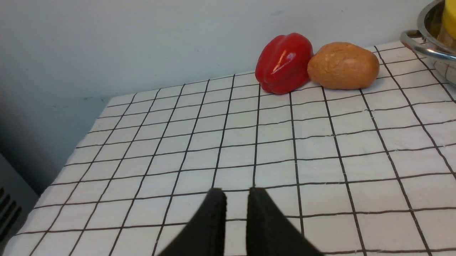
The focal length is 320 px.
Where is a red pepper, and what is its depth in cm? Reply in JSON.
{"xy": [287, 53], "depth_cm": 45.5}
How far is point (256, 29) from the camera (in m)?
0.538
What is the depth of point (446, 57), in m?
0.327
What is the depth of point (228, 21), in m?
0.532
